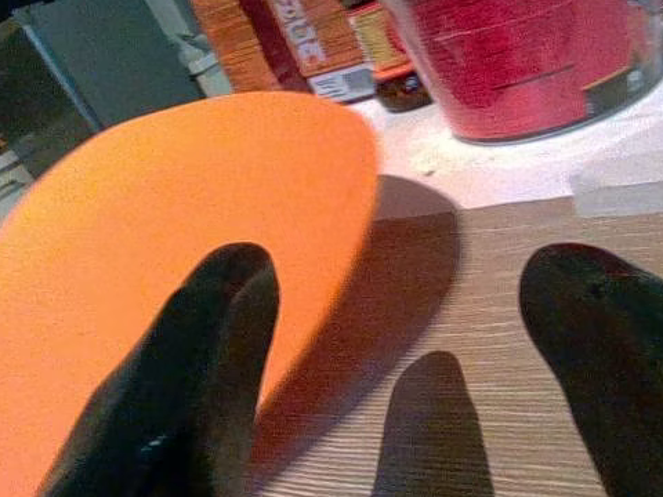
Between the spot at <602, 304> and the spot at <473, 322>, which is further from where the shot was taken? Format: JSON
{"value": "spot at <473, 322>"}
Between the spot at <87, 412> and the spot at <627, 25>, which is further from where the shot was taken? Format: JSON
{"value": "spot at <627, 25>"}
Between the spot at <21, 28> and the spot at <441, 129>, which is further from where the shot was taken? Format: JSON
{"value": "spot at <21, 28>"}
What distance is the spot at <395, 58> from the camera at (m)? Round it. Format: JSON
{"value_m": 0.34}
Tell me the distance between the spot at <602, 304> and the spot at <627, 25>. In m, please. Round it. Format: JSON
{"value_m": 0.18}
Estimate the distance that separates the spot at <87, 412> and the spot at <21, 28>. In m, please. Round it. Format: JSON
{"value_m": 1.57}
Give the 3D distance separating the spot at <395, 58> and the spot at <441, 129>. In m, please. Round it. Format: JSON
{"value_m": 0.07}
